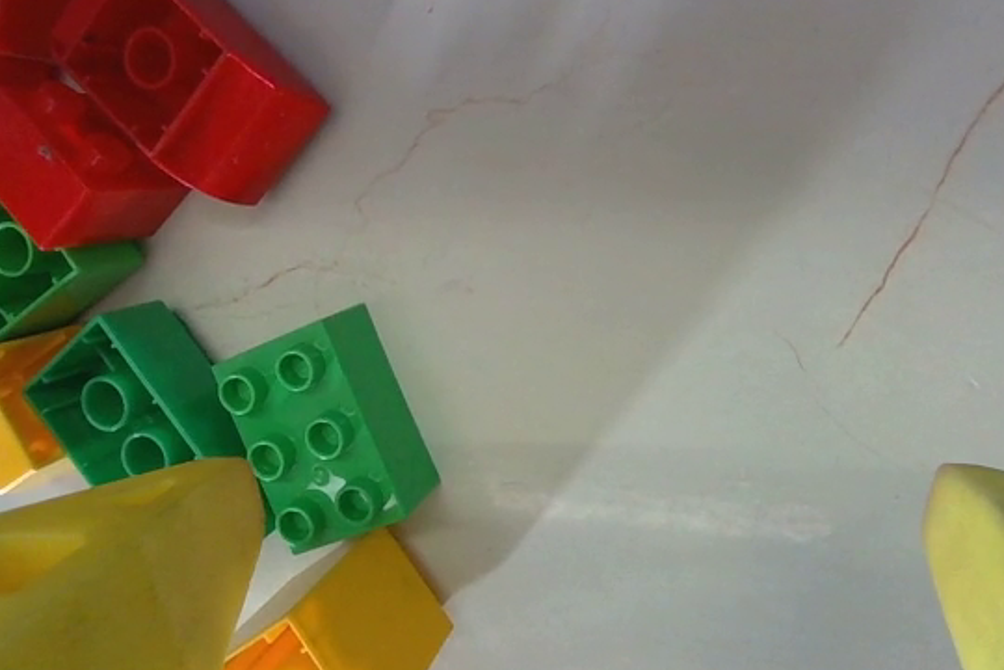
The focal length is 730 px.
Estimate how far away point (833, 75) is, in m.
0.148
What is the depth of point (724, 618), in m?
0.165
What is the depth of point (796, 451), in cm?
15.8
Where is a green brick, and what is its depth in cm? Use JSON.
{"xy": [127, 402], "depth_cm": 16.6}
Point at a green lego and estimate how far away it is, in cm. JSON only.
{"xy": [341, 464], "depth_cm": 16.0}
